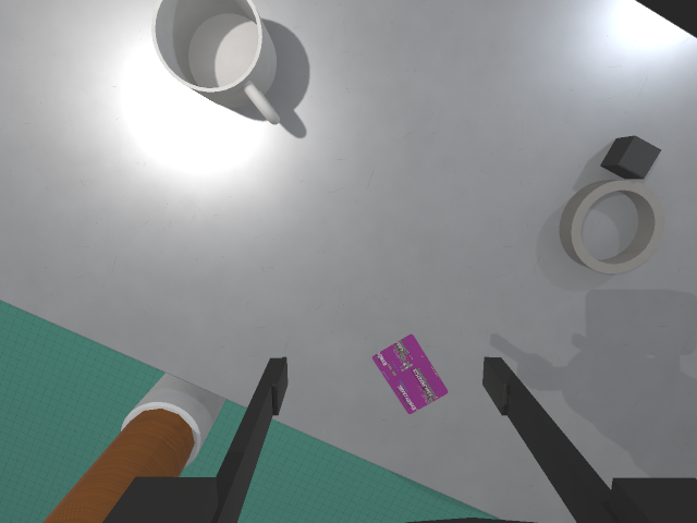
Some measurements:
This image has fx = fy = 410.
nearer item, the card at pixel (x=410, y=374) vs the cube at pixel (x=631, y=157) = The cube.
distance camera to the mug at pixel (x=217, y=50) = 40.2 cm.
measured distance the surface at (x=321, y=233) to the card at pixel (x=410, y=374) = 19.1 cm.
distance from camera to the surface at (x=54, y=338) = 123.3 cm.
real distance the mug at pixel (x=217, y=50) to the cube at pixel (x=631, y=157) = 41.6 cm.
depth at the surface at (x=412, y=352) = 47.1 cm.
the surface at (x=345, y=121) camera distance = 42.1 cm.
viewer distance to the surface at (x=534, y=146) = 42.9 cm.
